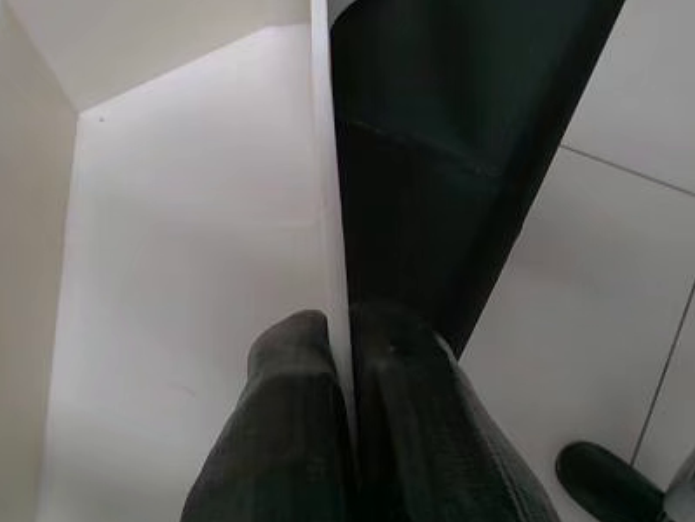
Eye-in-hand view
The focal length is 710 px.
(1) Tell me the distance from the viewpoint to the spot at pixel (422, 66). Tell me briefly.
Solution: 19.7 centimetres from the camera.
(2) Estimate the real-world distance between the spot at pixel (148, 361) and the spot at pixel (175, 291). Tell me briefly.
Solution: 1.6 centimetres or so.
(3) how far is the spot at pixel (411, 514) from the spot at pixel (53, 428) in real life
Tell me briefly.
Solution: Roughly 9.3 centimetres.
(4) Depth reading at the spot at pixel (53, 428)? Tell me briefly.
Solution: Estimated at 13.2 centimetres.
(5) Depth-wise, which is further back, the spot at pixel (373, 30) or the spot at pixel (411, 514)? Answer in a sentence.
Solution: The spot at pixel (373, 30) is farther.
